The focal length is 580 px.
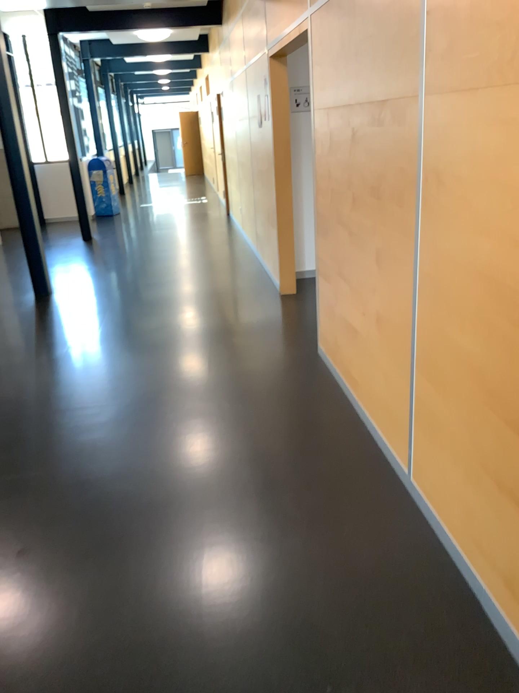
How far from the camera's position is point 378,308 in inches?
102

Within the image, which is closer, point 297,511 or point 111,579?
point 111,579

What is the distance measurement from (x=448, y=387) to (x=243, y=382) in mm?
1971

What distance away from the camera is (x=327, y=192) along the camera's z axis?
3.10m

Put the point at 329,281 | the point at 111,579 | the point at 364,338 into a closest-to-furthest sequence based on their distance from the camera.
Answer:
the point at 111,579 → the point at 364,338 → the point at 329,281

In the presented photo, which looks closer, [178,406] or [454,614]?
[454,614]

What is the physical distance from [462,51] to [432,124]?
26 centimetres

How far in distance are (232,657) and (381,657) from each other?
1.48 ft

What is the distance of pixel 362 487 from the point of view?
257 centimetres

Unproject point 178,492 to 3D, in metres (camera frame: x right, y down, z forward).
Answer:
(-0.36, 0.69, 2.62)

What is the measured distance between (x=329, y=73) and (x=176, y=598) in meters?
2.47

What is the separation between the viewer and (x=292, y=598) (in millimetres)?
1985

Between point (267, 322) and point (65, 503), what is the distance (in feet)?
8.52

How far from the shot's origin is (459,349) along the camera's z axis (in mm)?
1829

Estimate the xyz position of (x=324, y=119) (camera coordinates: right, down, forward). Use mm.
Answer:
(349, -1160, 3064)

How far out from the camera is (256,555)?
219cm

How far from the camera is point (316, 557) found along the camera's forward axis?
2164 mm

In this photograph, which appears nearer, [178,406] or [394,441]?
[394,441]

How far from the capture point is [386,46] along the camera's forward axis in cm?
212

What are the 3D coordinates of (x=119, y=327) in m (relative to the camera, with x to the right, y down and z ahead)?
(-1.17, -0.10, 4.88)

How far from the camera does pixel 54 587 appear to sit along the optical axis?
6.90 feet

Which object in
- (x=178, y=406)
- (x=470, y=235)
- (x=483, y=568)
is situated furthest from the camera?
(x=178, y=406)

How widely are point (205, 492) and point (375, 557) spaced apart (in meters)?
0.82
